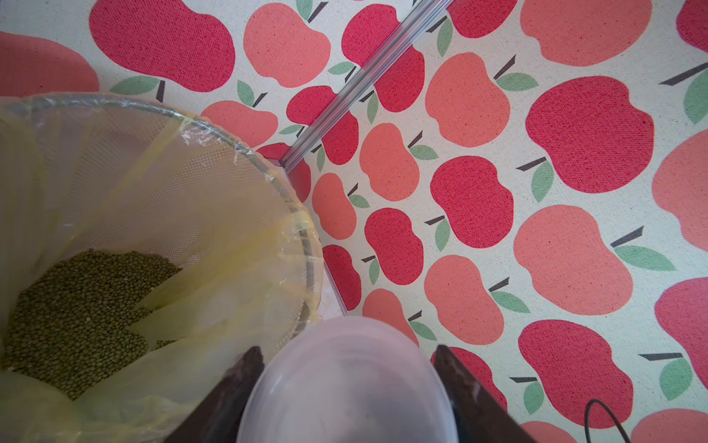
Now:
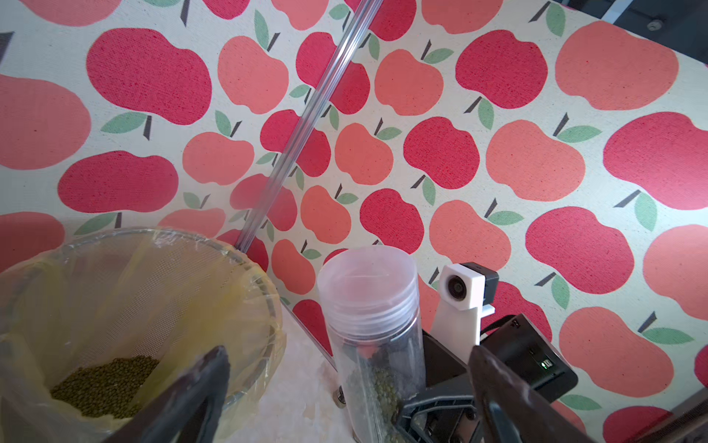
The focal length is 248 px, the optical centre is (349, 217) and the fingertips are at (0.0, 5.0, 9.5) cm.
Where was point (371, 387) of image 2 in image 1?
out of view
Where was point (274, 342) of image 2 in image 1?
[306, 330]
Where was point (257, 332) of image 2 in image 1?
[286, 305]
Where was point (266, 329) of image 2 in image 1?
[297, 305]
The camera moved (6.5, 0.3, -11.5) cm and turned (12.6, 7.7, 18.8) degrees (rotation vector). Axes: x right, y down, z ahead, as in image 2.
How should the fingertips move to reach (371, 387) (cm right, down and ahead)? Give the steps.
Same point in image 1: out of view, so can't triangulate
Estimated depth ≈ 14.6 cm
Right of the camera ≈ 1.3 cm
Down from the camera ≈ 9.4 cm
From the fingertips = (right, down, depth) - fingertips = (1.3, 9.4, 14.6) - (0.0, 5.0, 9.5) = (1.3, 4.4, 5.1) cm
Between the fingers? no
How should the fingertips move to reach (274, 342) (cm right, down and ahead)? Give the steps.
Same point in image 1: (306, 330)
Lens distortion: small
With the camera's turn undone = (306, 330) rotated by (-12.6, -7.7, -18.8) degrees = (318, 424)
Shift in y = 424 - 342 = 82 px
Pixels from centre = 424 - 217 = 207 px
Depth = (focal length * move down - pixels from centre * move ahead) / shift = (248 * 0.3 - 207 * (-11.5)) / 82 = (74.4 - (-2380.5)) / 82 = 2454.9 / 82 = 29.9 cm
Right of the camera ≈ -9.0 cm
Down from the camera ≈ 14.2 cm
From the fingertips = (right, down, depth) - fingertips = (-9.0, 14.2, 29.9) - (0.0, 5.0, 9.5) = (-9.0, 9.2, 20.4) cm
Between the fingers? no
